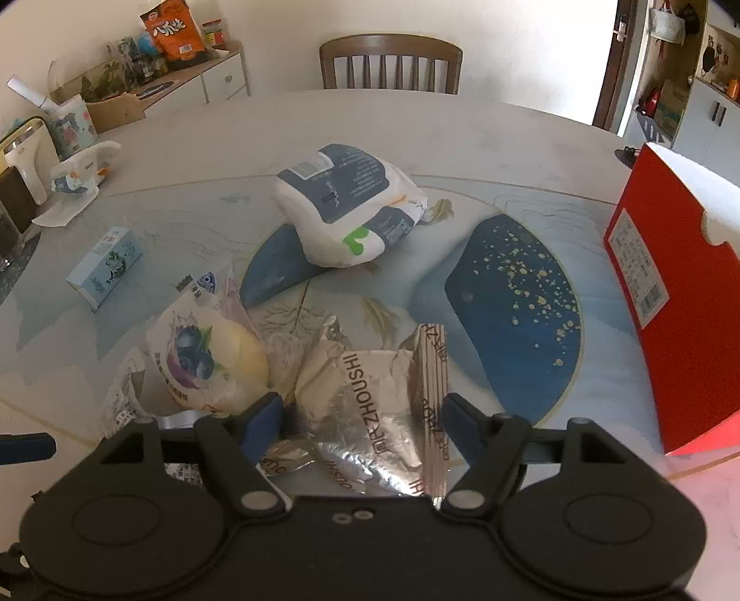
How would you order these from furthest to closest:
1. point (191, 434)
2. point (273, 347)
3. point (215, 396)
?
point (273, 347), point (215, 396), point (191, 434)

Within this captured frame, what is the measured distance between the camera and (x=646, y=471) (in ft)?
0.169

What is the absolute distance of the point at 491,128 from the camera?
1.377 ft

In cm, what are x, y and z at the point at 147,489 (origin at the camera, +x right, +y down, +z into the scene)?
(-4.2, 3.6, 4.9)

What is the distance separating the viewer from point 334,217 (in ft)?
0.711

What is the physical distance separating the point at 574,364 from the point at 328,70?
3.715ft

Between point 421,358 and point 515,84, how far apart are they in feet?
4.108

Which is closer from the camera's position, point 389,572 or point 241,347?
point 389,572

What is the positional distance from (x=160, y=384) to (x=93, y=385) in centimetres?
9.6

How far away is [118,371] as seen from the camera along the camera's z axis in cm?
17.2

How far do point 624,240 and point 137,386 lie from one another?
1.181ft

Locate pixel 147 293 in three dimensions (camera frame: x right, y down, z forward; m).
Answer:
(-0.177, -0.007, 0.239)

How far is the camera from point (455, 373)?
0.195 metres

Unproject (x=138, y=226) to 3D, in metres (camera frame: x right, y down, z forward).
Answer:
(-0.238, -0.080, 0.300)

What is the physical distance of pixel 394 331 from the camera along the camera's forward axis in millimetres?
214

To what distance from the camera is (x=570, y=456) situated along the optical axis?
6.4 cm

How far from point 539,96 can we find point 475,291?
1189mm

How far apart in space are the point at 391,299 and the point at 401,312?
1.3cm

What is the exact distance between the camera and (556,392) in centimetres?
18.4

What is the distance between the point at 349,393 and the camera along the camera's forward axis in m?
0.130

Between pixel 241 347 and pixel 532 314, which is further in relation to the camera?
pixel 532 314

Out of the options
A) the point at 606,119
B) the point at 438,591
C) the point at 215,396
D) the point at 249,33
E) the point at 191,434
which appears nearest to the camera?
the point at 438,591

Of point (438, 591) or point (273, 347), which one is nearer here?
point (438, 591)
